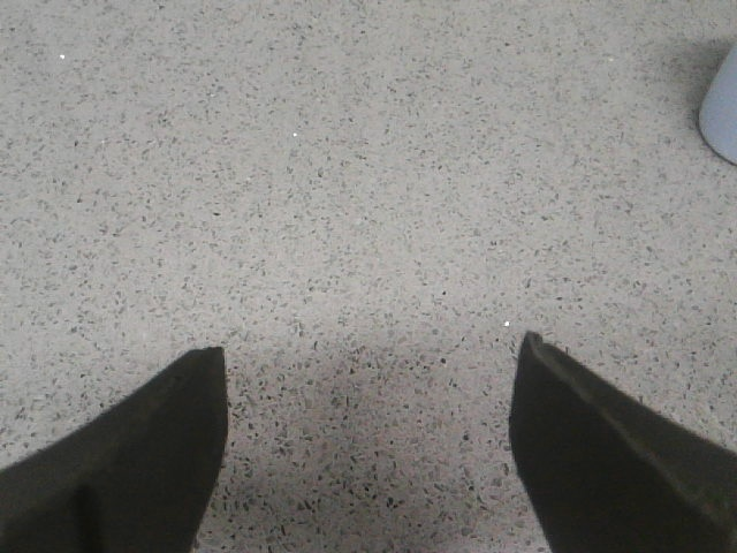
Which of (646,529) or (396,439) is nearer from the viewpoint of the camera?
(646,529)

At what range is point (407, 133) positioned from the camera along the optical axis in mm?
307

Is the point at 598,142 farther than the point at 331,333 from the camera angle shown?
Yes

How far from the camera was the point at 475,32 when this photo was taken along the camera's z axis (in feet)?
1.128

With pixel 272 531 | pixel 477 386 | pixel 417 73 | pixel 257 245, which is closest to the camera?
pixel 272 531

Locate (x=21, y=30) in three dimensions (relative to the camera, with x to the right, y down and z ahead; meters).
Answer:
(-0.194, -0.123, 0.317)

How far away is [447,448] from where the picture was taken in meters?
0.237

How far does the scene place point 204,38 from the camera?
0.325 m

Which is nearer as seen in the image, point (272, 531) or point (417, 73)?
point (272, 531)

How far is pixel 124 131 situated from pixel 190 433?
0.782 feet

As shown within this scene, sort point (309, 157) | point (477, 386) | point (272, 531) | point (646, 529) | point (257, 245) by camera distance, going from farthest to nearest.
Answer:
point (309, 157)
point (257, 245)
point (477, 386)
point (272, 531)
point (646, 529)

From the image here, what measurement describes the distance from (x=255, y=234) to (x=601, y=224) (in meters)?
0.175

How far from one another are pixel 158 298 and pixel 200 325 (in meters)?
0.024

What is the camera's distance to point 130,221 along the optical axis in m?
0.271

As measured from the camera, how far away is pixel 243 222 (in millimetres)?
275

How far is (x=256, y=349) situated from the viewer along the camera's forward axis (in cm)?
24.9

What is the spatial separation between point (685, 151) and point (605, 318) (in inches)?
4.67

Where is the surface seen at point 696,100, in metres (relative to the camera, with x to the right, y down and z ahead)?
(0.191, -0.088, 0.334)

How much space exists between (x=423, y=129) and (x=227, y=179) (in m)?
0.108

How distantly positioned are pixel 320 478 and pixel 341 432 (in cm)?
1.9

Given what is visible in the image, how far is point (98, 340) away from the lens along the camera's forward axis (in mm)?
245

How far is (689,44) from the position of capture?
35.4 centimetres

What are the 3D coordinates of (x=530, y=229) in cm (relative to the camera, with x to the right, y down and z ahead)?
(8.1, -1.1, 28.6)
